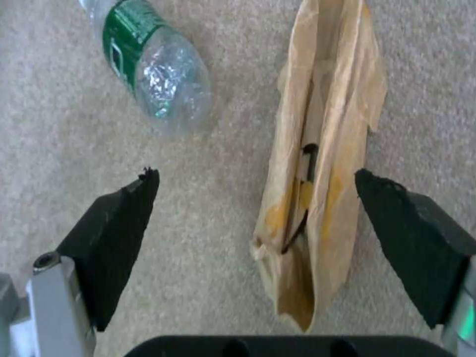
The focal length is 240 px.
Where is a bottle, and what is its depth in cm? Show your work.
Pixel: (156, 62)
Endpoints: (119, 77), (178, 32)
Size in pixels = √((178 - 119)² + (77 - 32)²) = 74 px
Actual size ≈ 5.7 cm
Distance = focal length · actual size / size in pixels = 240 · 5.7 / 74 = 18.5 cm
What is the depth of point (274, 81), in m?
0.219
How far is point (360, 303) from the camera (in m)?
0.186
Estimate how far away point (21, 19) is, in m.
0.328
